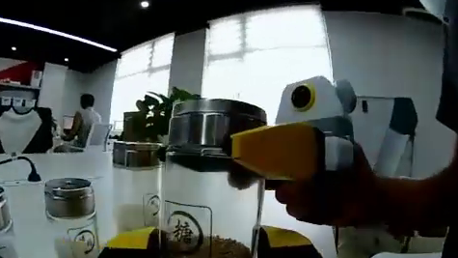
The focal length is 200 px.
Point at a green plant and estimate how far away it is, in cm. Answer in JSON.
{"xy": [155, 107], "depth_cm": 95.6}
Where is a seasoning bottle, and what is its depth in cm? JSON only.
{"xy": [69, 196], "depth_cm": 12.0}
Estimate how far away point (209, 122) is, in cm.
8.7
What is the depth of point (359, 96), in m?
1.678
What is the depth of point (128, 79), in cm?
372.7
